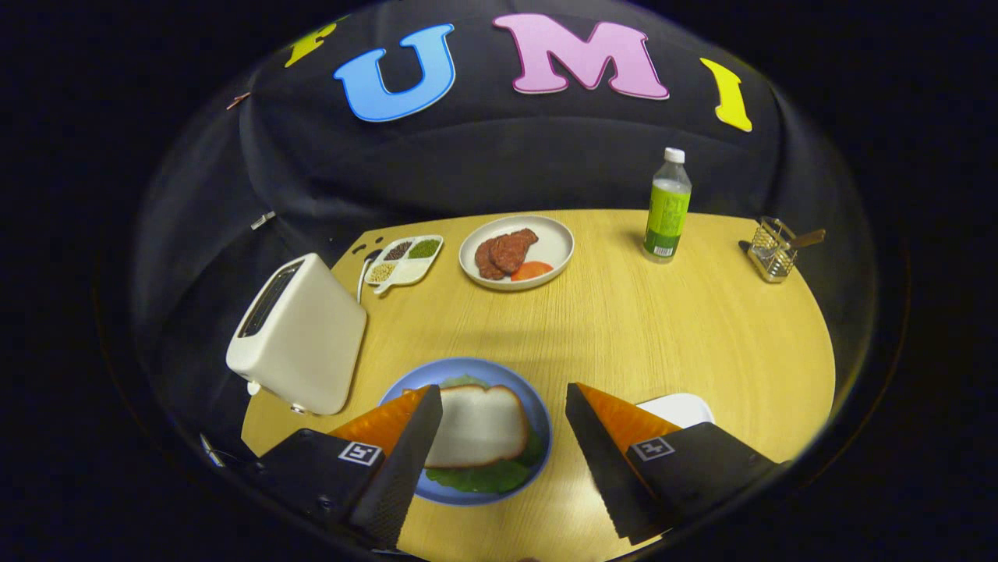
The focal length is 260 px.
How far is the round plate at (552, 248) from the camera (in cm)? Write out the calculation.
Real size ≈ 20.5 cm
Edges: (460, 262), (574, 243)
Apparent size = √((574 − 460)² + (262 − 243)²) = 116 px
Distance from the camera = focal length × real size ÷ apparent size = 260 × 20.5 ÷ 116 = 45.9 cm
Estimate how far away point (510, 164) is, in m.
0.516
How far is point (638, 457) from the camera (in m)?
0.060
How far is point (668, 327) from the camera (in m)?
0.292
